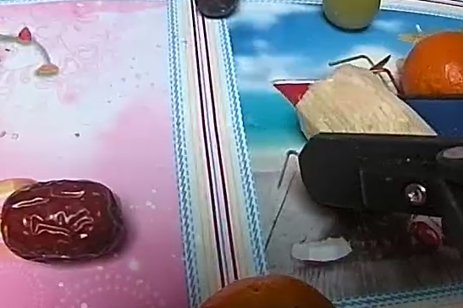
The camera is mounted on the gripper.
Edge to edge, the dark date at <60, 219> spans 20 millimeters.
